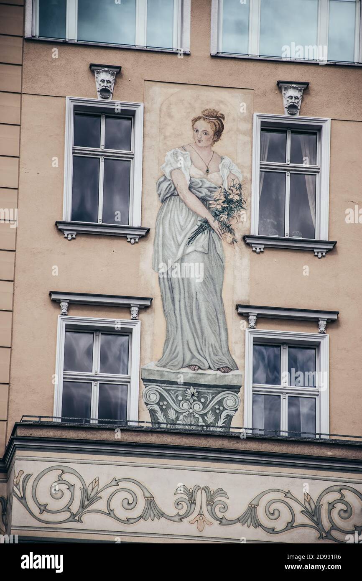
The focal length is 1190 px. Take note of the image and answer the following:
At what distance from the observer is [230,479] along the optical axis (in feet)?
52.3

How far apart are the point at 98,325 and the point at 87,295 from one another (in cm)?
47

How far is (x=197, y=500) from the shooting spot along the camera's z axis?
15.8m

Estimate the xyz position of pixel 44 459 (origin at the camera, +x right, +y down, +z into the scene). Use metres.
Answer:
(-1.80, 2.22, 15.64)

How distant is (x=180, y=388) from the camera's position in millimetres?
17188

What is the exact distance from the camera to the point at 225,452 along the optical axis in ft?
52.4

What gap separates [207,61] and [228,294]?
151 inches

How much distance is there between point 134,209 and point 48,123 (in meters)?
1.88

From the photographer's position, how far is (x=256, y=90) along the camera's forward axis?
1878 centimetres

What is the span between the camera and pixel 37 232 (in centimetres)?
1775

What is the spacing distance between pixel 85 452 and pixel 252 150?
5698 millimetres

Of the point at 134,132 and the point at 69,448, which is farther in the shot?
the point at 134,132

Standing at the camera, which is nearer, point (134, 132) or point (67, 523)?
point (67, 523)

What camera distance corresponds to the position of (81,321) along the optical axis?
17.4 m

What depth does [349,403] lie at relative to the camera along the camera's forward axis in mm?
17469

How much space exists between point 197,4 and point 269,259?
14.3 feet

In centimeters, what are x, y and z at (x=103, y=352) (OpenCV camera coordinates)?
(-114, 92, 1755)

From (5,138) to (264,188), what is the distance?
161 inches

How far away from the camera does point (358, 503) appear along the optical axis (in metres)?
16.2

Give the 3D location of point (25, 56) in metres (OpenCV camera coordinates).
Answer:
(-2.41, -3.64, 18.48)
